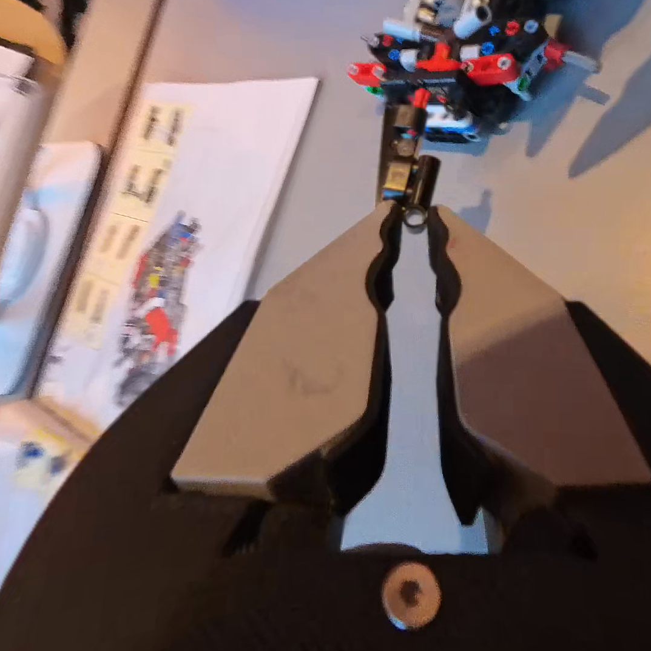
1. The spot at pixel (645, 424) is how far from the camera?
approximately 7 centimetres
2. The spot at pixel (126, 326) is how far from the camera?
approximately 36 centimetres
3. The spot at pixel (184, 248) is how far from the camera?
approximately 33 centimetres
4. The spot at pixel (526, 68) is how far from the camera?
approximately 16 centimetres
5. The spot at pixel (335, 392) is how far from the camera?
approximately 8 centimetres
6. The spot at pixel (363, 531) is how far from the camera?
approximately 21 centimetres
